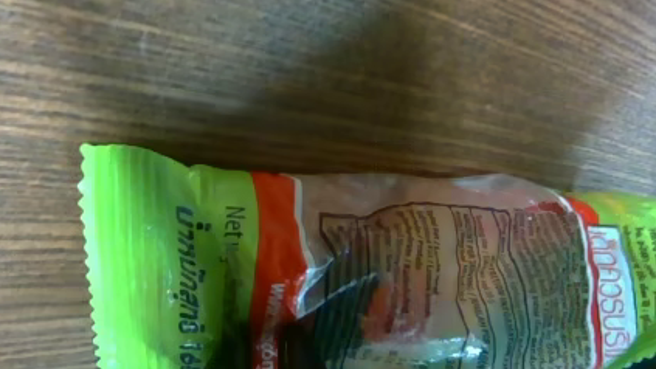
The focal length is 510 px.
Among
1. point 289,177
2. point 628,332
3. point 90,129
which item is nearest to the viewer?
point 90,129

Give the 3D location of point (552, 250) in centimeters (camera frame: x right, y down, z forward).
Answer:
(4.7, 1.4, 11.3)

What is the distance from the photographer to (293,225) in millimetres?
87

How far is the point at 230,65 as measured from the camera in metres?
0.078

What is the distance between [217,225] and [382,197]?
0.115 ft

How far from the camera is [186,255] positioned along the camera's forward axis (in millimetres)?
78

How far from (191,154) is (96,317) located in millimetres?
32

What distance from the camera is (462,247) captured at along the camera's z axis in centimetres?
10.3

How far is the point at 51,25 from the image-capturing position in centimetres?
6.1

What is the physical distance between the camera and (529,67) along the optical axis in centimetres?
12.0

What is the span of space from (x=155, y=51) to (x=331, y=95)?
0.110 ft

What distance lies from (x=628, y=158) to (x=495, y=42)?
0.278 ft

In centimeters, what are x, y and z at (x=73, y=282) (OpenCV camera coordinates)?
(-4.2, 1.6, 7.9)

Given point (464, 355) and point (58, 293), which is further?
point (464, 355)

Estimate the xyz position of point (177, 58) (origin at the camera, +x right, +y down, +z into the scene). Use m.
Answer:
(-0.023, -0.019, 0.073)

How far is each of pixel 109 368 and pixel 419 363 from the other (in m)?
0.056

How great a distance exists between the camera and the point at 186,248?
0.078 meters

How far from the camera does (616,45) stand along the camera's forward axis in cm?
13.5

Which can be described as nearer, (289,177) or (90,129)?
(90,129)

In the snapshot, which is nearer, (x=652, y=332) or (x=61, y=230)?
(x=61, y=230)

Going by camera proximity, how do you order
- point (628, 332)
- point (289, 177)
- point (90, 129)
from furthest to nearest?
1. point (628, 332)
2. point (289, 177)
3. point (90, 129)

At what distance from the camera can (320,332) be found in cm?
9.0
